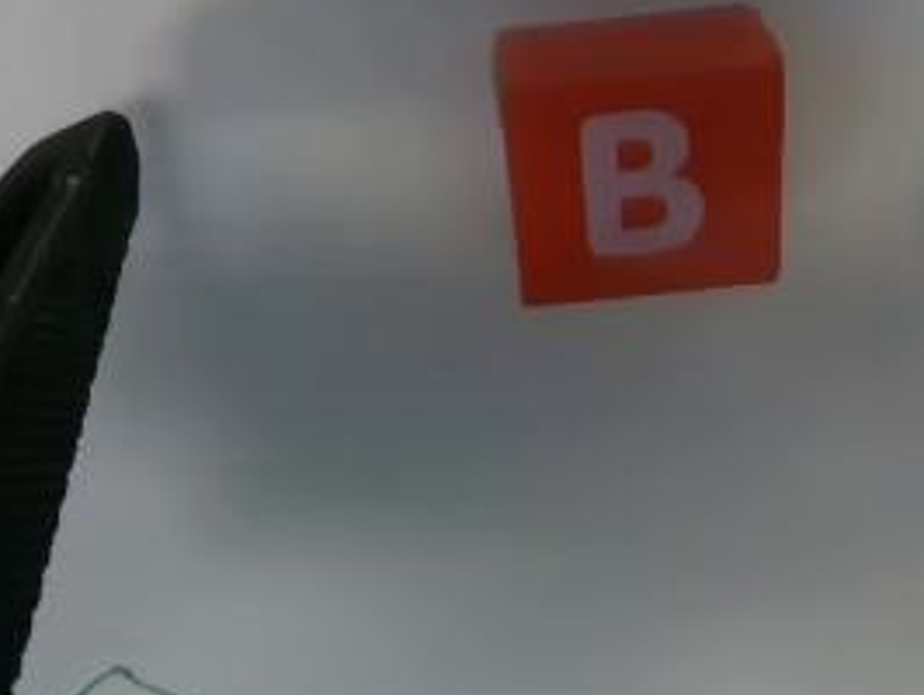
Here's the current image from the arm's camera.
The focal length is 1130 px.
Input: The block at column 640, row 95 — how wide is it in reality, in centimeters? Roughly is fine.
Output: 3
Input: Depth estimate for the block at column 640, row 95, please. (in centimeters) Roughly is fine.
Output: 12
